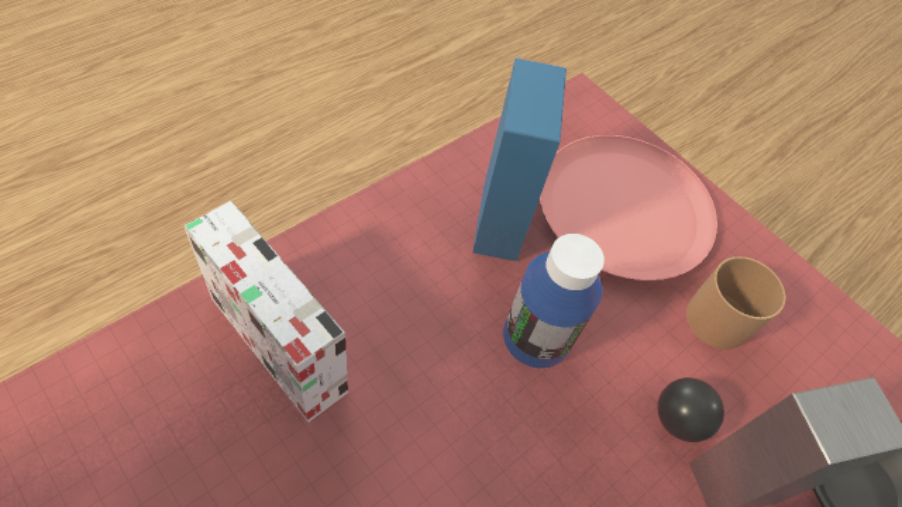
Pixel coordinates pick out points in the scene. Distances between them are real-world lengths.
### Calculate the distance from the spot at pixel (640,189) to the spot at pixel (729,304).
Roughly 14.0cm

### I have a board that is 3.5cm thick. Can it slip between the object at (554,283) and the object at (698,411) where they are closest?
Yes

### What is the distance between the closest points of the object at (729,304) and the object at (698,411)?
Roughly 4.4cm

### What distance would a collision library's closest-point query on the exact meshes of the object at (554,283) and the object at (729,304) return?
Roughly 8.8cm

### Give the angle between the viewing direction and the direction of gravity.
Roughly 34 deg

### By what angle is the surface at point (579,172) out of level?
Roughly 0 deg

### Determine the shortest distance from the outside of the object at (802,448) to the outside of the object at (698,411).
Roughly 0.8cm

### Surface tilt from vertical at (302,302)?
Roughly 90 deg

